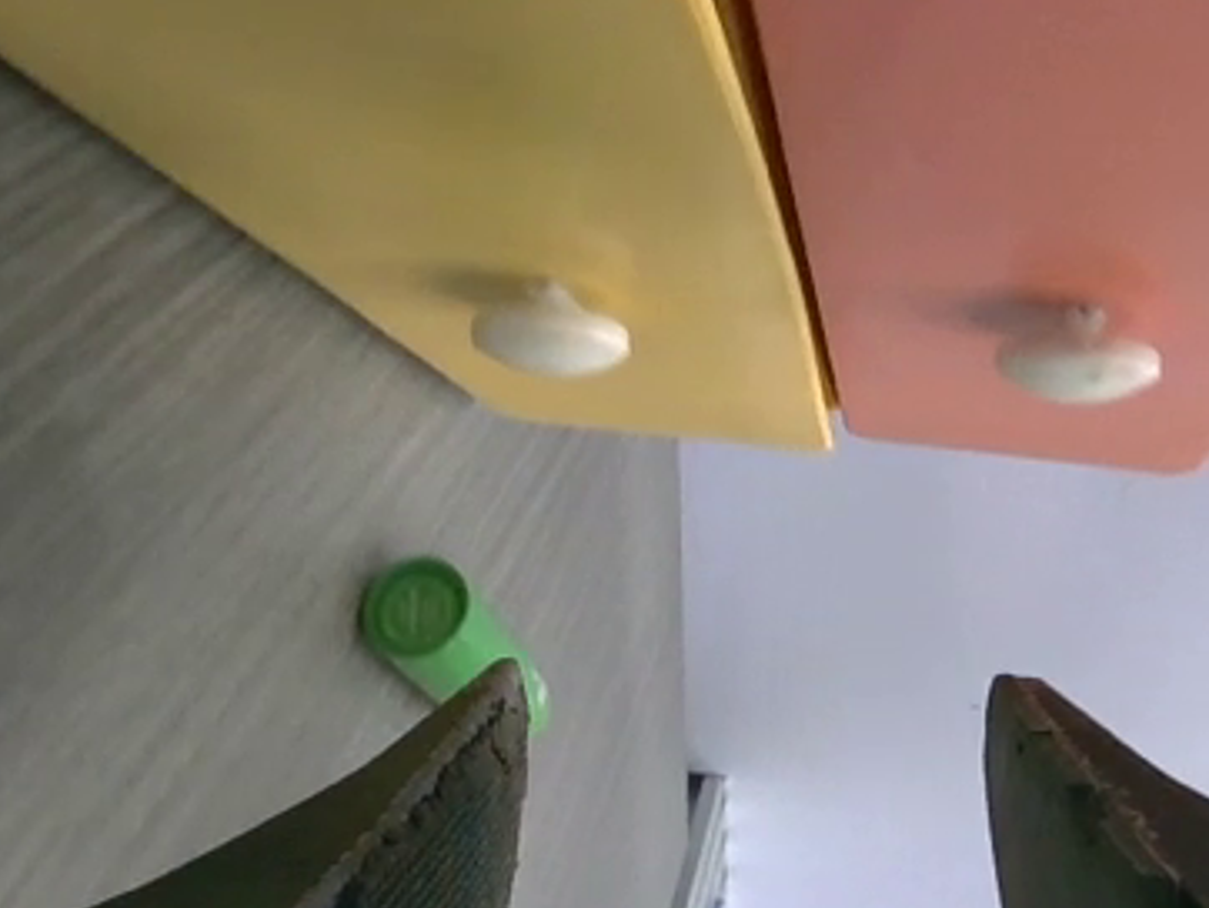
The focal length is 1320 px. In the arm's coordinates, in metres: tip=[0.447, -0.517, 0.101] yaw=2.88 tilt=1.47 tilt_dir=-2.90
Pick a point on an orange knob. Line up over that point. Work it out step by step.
Orange knob: at (1077, 352)
Going straight down, the gripper lands at: (130, 649)
Gap right in the picture ~ 0.035 m
Gap up in the picture ~ 0.032 m
Picture right, in the arm's axes = (cos(yaw), sin(yaw)) = (cos(2.88), sin(2.88)) = (-0.966, 0.259)
Picture up, in the arm's axes = (-sin(yaw), cos(yaw)) = (-0.259, -0.966)
Move = gap right * picture right + gap up * picture up = 0.035 * (-0.966, 0.259) + 0.032 * (-0.259, -0.966) = (-0.042, -0.022) m
Target = tip + move = (0.447, -0.517) + (-0.042, -0.022) = (0.405, -0.539) m
Distance to move = sqrt((-0.042)**2 + (-0.022)**2) = 0.047 m
Lined up to begin with (within 0.02 m)? 0.047 >= 0.02, so no
